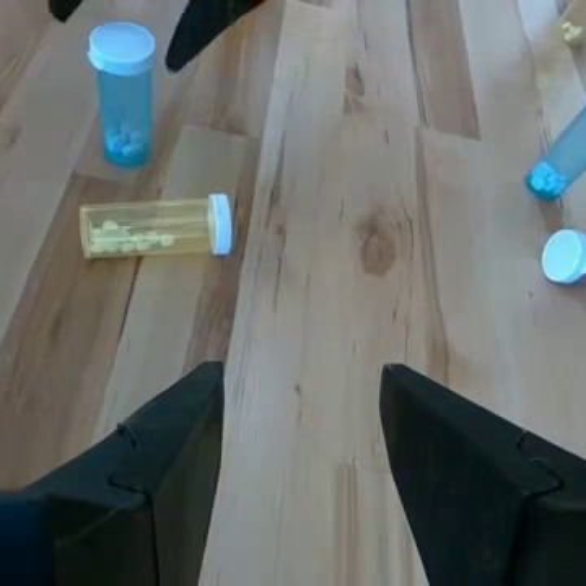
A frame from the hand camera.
Query: Turn the image a quarter turn anticlockwise: which of the blue bottle located at (121, 54) or the yellow bottle located at (168, 227) is then nearer the left-hand edge?
Result: The blue bottle.
Query: Which is safer from a crop that removes the bottom part of the photo, the blue bottle located at (121, 54) or the yellow bottle located at (168, 227)?
Result: The blue bottle.
